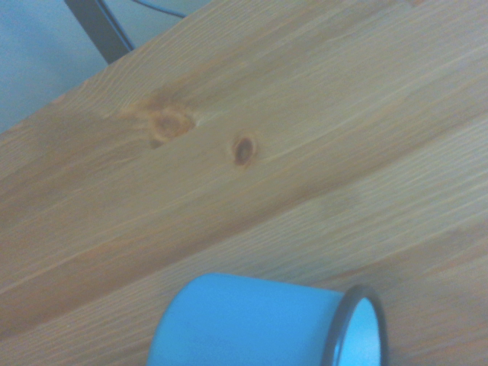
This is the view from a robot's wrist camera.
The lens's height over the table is 0.24 m.
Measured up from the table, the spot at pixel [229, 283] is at 0.06 m.
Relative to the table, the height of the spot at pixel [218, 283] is 0.06 m.
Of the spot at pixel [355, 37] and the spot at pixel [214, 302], the spot at pixel [214, 302] is higher.
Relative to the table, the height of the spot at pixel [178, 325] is 0.07 m.
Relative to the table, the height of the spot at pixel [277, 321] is 0.07 m.
